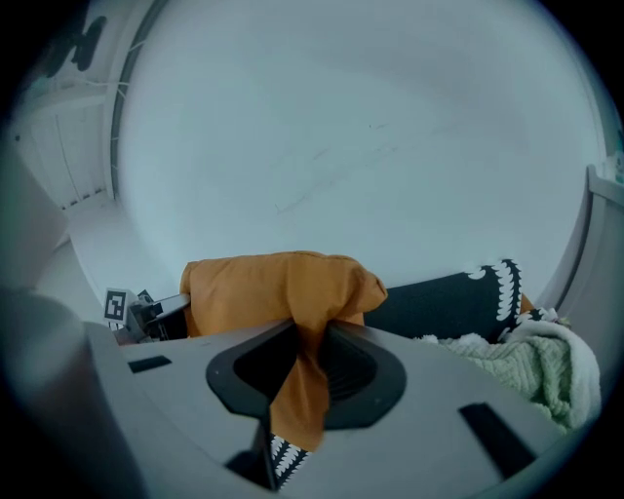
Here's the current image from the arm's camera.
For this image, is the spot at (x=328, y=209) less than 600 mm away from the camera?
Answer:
Yes
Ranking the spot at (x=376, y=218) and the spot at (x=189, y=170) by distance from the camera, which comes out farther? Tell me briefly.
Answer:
Probably the spot at (x=189, y=170).
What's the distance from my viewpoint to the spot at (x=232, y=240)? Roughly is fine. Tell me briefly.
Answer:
The spot at (x=232, y=240) sits about 506 mm away.
